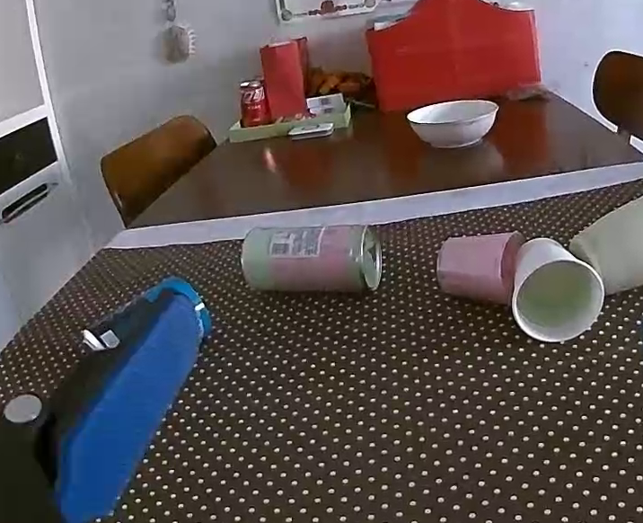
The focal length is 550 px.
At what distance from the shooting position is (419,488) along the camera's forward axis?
340 millimetres

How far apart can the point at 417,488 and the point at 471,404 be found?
0.086 meters

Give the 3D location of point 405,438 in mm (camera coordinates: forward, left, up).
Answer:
(385, -55, -130)

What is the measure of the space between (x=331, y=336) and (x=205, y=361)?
12.3 cm

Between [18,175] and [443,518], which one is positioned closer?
[443,518]

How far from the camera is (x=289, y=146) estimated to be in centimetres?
120.4

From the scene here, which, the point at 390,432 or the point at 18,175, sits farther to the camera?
the point at 18,175

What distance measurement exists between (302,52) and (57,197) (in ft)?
3.202

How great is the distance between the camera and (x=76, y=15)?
1540 mm

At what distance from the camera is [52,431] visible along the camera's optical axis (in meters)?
0.079

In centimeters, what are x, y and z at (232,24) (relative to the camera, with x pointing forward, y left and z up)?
(148.8, 27.7, 66.6)

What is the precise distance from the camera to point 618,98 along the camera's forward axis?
111.4 cm

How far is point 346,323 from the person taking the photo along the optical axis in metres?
0.537

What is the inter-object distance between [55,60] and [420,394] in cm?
171.0

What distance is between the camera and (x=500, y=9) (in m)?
1.174

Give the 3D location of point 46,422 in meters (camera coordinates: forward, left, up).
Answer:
(0.079, 0.045, -0.028)

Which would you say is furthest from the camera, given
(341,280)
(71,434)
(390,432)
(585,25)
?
(585,25)

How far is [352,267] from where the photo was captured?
0.549 meters

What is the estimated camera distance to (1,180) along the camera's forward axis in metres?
1.447

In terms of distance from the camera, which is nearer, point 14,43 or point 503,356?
point 503,356

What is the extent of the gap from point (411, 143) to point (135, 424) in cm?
101.0

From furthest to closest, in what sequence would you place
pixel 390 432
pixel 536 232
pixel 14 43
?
1. pixel 14 43
2. pixel 536 232
3. pixel 390 432

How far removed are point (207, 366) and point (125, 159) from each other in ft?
2.449
